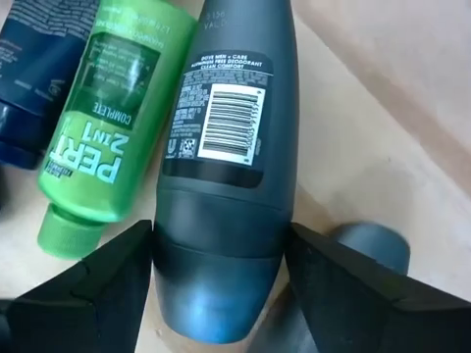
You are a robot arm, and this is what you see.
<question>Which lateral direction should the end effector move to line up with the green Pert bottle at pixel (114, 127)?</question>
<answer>left</answer>
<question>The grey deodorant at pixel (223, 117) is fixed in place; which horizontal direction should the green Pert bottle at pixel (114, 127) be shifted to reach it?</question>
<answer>right</answer>
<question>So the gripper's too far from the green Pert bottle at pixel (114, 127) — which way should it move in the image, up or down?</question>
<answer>up</answer>
